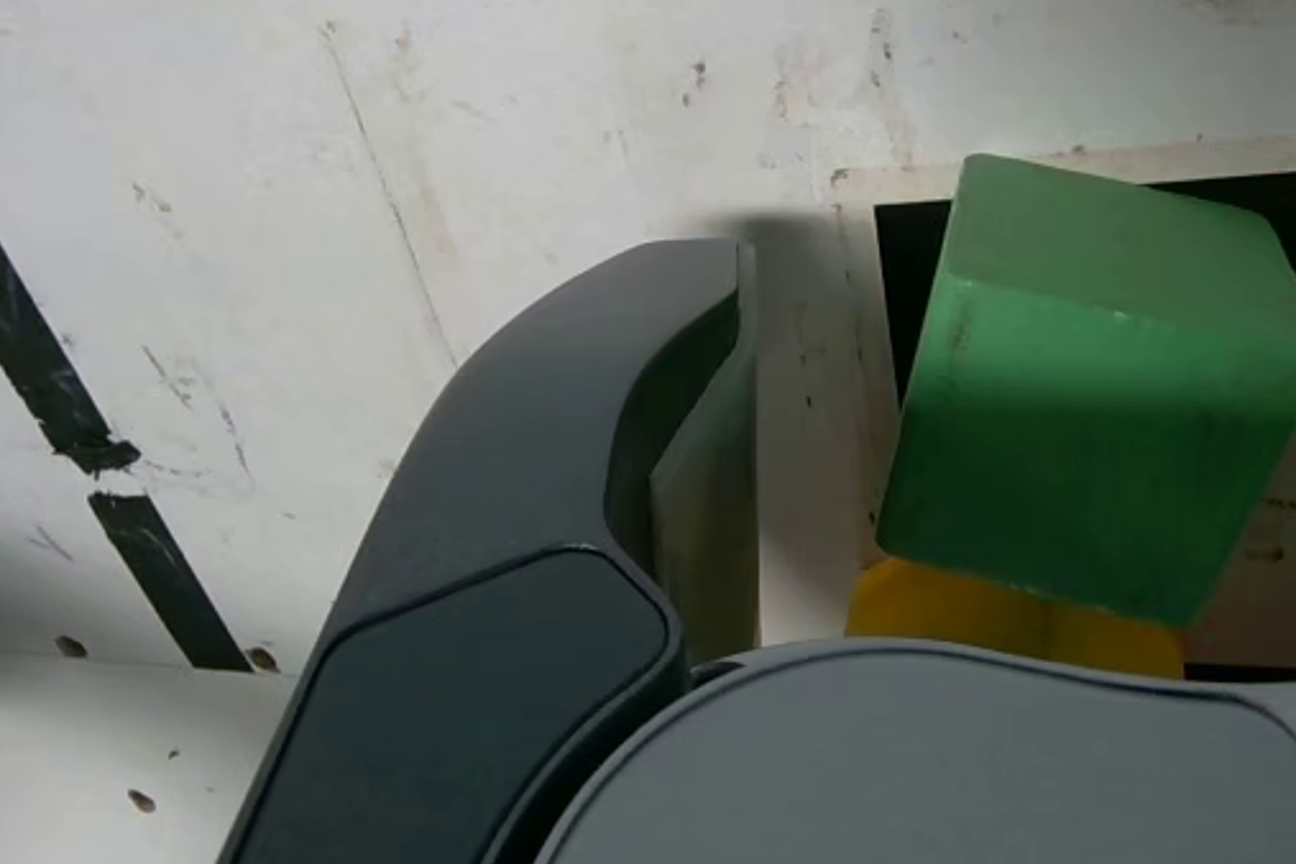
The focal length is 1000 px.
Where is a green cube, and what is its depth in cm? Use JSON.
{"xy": [1095, 412], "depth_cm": 10.3}
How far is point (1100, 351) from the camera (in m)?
0.101
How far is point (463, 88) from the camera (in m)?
0.148
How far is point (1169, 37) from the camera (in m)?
0.120
